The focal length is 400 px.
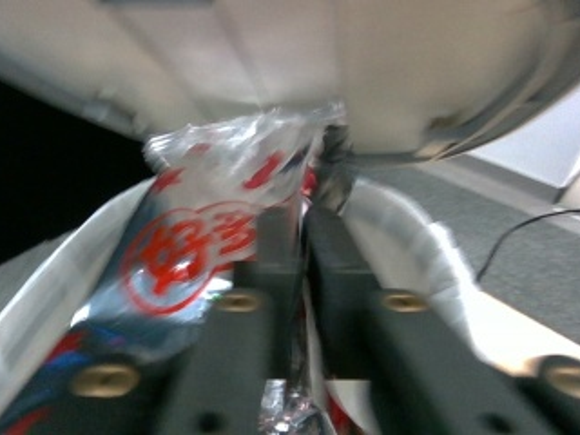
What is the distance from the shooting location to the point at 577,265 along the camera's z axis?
1.348m

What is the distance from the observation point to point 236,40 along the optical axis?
122 millimetres

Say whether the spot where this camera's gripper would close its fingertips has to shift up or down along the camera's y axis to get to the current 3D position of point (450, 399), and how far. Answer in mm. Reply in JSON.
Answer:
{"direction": "down", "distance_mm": 17}

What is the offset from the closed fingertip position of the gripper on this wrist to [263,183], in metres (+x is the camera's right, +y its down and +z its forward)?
(-0.010, -0.018, 0.028)

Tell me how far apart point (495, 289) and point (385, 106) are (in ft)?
4.307

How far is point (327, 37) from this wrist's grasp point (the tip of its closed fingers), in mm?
59

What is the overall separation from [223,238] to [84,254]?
107 millimetres

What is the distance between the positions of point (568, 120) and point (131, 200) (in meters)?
1.675

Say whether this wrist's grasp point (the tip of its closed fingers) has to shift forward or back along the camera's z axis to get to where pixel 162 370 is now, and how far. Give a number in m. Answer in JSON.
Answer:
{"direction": "back", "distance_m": 0.054}

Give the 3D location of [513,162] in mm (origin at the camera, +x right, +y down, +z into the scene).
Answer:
(893, -222, 1639)

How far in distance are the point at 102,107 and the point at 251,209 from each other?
99 mm

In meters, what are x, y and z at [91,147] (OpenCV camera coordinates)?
(-0.600, -0.211, 1.146)

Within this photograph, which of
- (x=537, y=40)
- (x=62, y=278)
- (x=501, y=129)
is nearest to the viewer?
(x=537, y=40)

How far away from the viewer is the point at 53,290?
0.570 feet

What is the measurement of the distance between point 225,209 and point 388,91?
0.070 metres

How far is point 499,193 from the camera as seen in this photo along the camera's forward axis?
166.4 cm

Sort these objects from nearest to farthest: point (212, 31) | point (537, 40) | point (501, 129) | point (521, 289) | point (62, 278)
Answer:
point (537, 40), point (212, 31), point (501, 129), point (62, 278), point (521, 289)

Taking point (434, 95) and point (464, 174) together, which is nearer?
point (434, 95)

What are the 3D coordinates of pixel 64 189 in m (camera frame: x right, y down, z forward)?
(-0.693, -0.086, 1.158)

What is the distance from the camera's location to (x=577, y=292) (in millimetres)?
1263

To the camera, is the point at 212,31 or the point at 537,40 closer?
the point at 537,40

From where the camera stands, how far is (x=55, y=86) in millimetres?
160

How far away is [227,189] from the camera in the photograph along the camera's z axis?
14.0cm

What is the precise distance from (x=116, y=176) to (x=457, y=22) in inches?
51.79

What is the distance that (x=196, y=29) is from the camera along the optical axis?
119 mm

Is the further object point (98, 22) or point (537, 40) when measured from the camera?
point (98, 22)

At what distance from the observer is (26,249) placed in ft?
3.854
